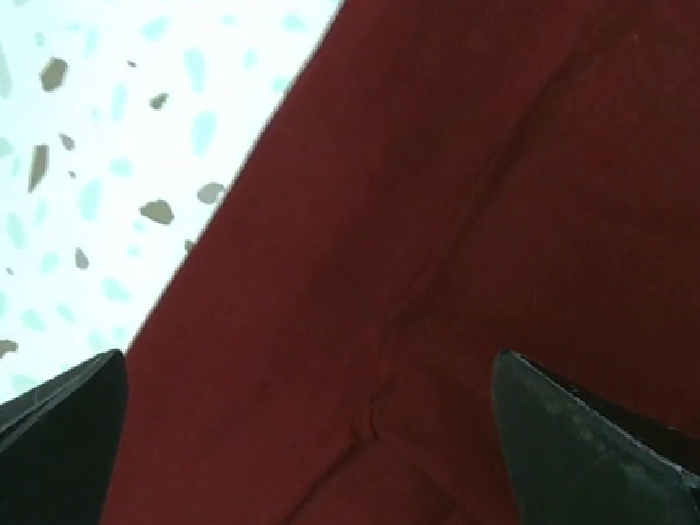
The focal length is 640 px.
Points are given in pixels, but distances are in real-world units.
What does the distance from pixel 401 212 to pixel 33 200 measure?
0.20 m

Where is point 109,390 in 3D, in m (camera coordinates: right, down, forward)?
(-0.051, 0.027, 0.132)

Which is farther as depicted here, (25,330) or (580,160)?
(25,330)

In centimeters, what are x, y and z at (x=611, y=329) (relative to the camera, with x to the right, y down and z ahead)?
(7.9, 2.0, 19.7)

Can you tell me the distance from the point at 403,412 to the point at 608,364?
0.07m

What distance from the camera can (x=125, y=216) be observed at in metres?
0.28

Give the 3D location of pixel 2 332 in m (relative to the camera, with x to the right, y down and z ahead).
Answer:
(-0.182, 0.037, 0.322)

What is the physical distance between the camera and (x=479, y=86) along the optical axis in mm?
207

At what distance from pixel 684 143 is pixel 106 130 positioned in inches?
9.06

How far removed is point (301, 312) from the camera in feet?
0.77

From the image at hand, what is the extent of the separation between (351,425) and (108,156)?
164 millimetres

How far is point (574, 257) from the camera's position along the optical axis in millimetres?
200

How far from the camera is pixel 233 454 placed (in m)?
0.25

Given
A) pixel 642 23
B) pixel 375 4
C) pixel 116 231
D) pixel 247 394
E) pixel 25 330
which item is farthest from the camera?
pixel 25 330

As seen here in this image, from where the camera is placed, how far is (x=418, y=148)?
0.21m

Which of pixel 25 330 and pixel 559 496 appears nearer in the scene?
pixel 559 496

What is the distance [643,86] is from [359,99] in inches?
3.42

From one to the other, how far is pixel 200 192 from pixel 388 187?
0.09 meters

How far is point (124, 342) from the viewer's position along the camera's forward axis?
28.9 centimetres

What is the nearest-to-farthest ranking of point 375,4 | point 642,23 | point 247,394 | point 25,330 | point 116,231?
point 642,23
point 375,4
point 247,394
point 116,231
point 25,330

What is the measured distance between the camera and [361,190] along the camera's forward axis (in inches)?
8.72

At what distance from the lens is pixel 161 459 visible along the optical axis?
0.857ft

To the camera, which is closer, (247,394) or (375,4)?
(375,4)
